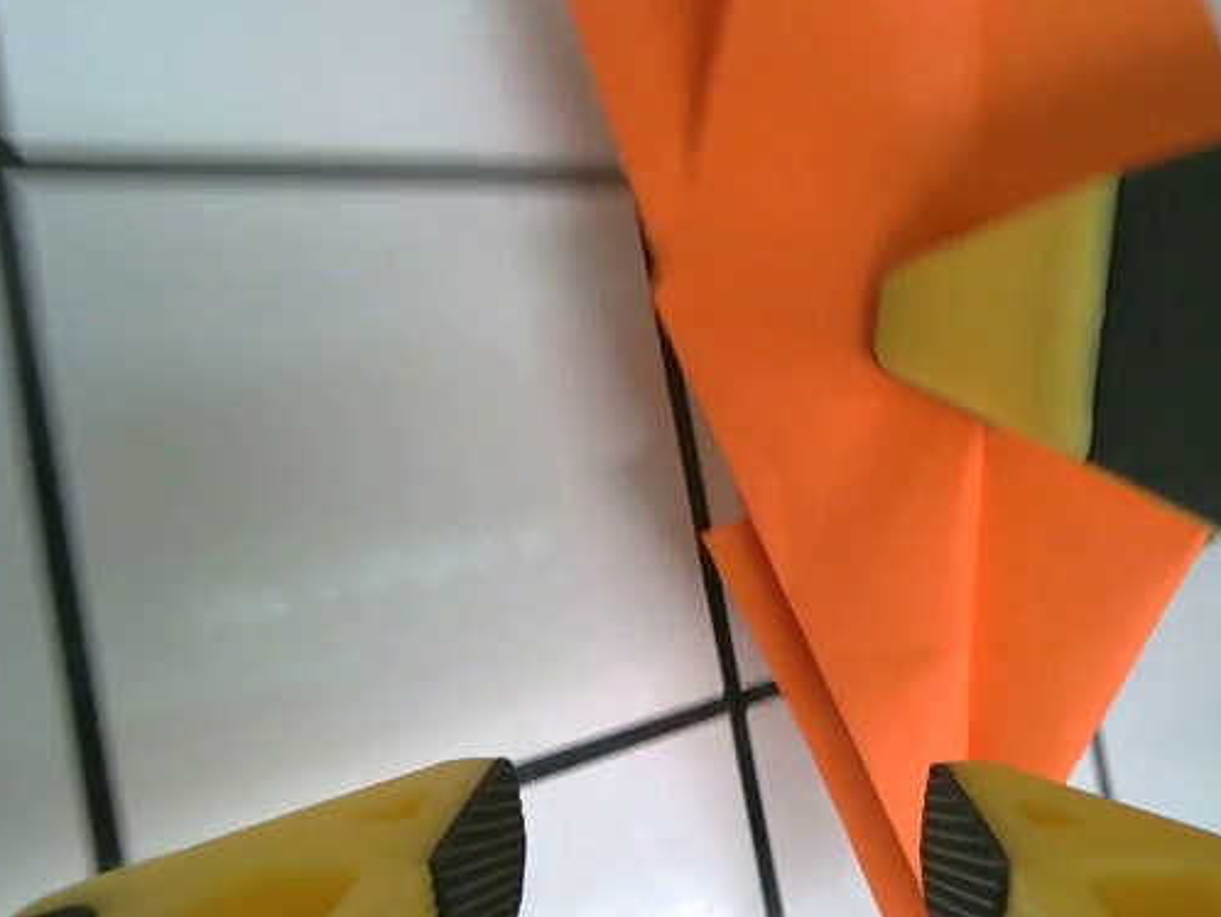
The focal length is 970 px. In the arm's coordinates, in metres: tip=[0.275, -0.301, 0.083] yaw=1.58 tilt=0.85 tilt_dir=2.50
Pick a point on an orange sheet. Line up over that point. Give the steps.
Orange sheet: at (852, 55)
Going straight down, the gripper lands at: (461, 737)
Error right in the image ≈ 0.035 m
Error up in the image ≈ 0.101 m
Image right, in the arm's axes = (cos(yaw), sin(yaw)) = (cos(1.58), sin(1.58)) = (-0.009, 1.000)
Image up, in the arm's axes = (-sin(yaw), cos(yaw)) = (-1.000, -0.009)
Move = error right * image right + error up * image up = 0.035 * (-0.009, 1.000) + 0.101 * (-1.000, -0.009) = (-0.101, 0.034) m
Target = tip + move = (0.275, -0.301) + (-0.101, 0.034) = (0.174, -0.267) m
Distance to move = sqrt((-0.101)^2 + 0.034^2) = 0.107 m
Lined up before the move (within 0.02 m)? 0.107 >= 0.02, so no
